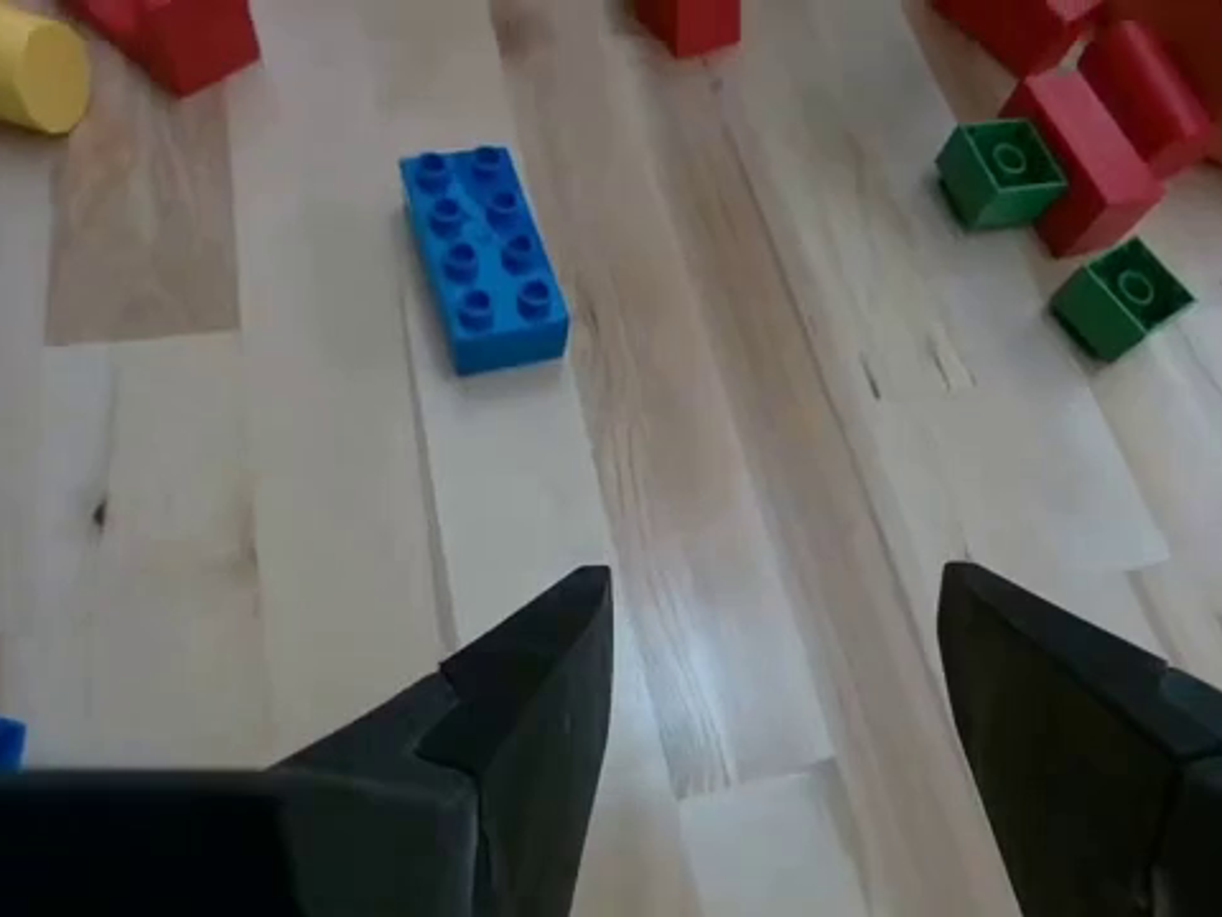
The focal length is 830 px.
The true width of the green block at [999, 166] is 4.2 cm.
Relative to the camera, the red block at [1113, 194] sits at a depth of 28.5 cm.
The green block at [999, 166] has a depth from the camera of 29.1 cm.
